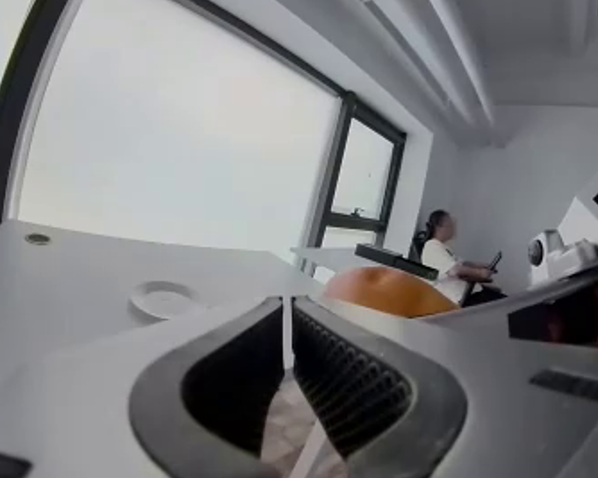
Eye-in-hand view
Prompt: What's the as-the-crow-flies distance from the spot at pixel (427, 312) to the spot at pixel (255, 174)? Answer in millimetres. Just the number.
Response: 1357

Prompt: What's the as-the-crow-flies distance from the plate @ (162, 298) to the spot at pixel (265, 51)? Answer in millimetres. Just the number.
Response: 1259

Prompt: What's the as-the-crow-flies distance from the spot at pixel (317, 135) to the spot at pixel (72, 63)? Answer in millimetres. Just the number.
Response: 1363

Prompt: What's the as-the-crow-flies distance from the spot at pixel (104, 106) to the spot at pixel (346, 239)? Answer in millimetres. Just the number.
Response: 1802

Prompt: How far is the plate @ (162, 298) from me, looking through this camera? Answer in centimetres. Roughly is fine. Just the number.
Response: 51

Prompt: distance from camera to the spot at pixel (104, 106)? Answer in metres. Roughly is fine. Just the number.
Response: 0.82

